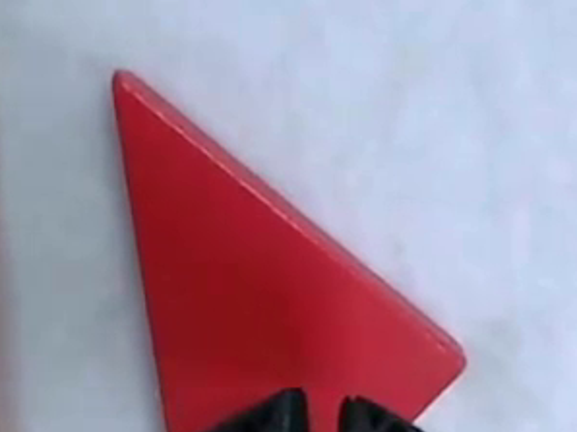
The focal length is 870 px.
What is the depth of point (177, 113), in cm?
12.8
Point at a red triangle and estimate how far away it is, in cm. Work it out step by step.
Pixel: (260, 305)
Opposite edges: (159, 379), (298, 212)
Apparent size = sqrt((298 - 159)^2 + (379 - 212)^2) = 217 px
Actual size ≈ 3.5 cm
Depth = focal length * actual size / apparent size = 870 * 3.5 / 217 = 14.0 cm
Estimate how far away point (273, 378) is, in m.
0.14
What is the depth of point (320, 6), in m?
0.13
